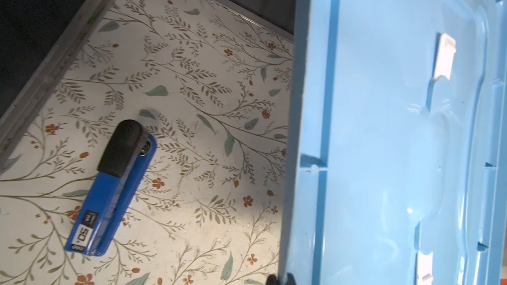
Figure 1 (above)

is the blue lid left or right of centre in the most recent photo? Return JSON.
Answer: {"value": "right"}
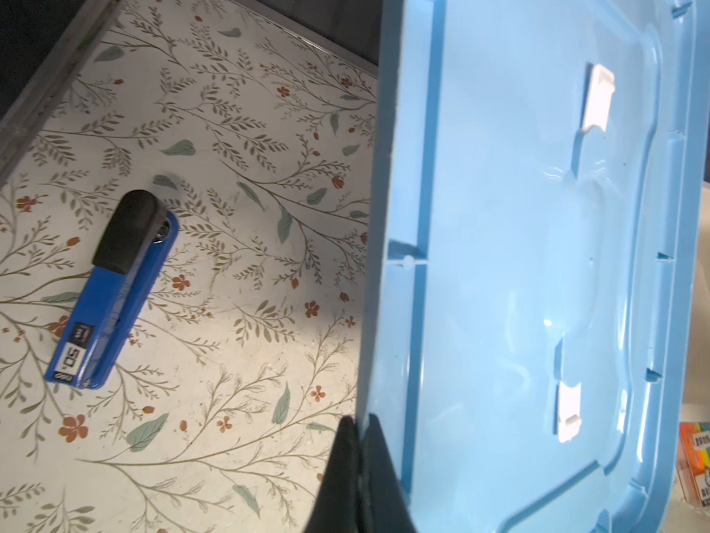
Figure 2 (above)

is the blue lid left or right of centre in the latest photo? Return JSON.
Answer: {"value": "right"}
